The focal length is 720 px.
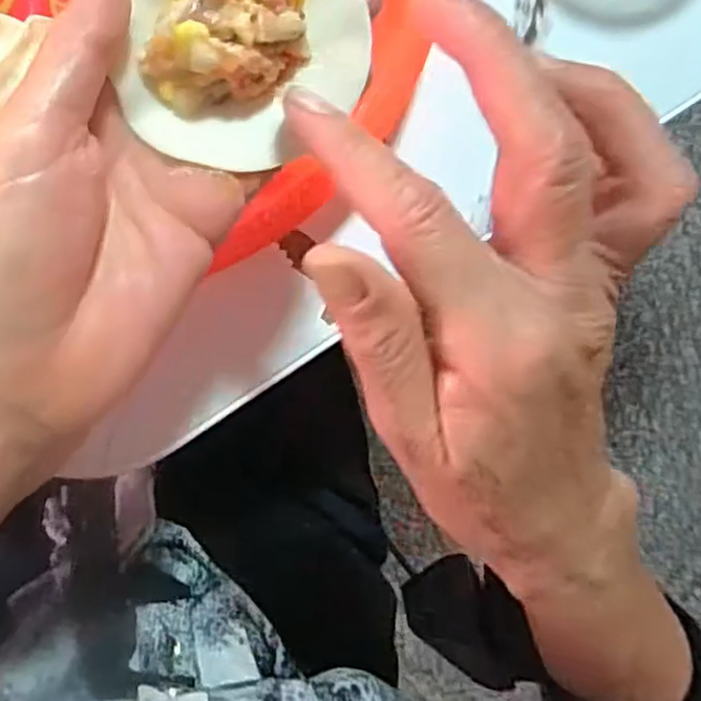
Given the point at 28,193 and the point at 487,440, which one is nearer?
the point at 28,193

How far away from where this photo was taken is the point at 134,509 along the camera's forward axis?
358mm

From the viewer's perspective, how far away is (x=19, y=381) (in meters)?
0.17

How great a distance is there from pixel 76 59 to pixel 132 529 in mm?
249

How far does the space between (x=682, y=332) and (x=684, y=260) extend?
10.1 cm

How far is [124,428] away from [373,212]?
6.26 inches

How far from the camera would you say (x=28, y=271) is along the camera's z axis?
160mm

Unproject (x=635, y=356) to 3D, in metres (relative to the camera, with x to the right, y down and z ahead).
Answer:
(0.392, -0.005, 1.119)

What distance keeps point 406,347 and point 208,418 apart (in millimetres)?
135

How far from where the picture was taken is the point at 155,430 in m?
0.29

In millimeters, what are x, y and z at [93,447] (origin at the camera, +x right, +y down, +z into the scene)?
(-104, 38, 285)

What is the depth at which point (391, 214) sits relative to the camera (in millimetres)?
181

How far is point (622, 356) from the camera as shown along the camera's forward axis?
1122 millimetres

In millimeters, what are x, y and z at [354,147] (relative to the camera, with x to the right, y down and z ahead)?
(0, -53, 182)

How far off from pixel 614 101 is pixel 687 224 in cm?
102.6

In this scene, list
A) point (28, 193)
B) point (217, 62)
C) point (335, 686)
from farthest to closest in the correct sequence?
1. point (335, 686)
2. point (217, 62)
3. point (28, 193)

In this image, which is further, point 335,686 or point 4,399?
point 335,686

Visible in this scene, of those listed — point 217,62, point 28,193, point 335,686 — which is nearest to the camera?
point 28,193

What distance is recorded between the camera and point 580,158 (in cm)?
16.7

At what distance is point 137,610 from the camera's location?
0.33 m

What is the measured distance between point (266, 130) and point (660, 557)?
3.692ft

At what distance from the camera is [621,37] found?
32.0cm
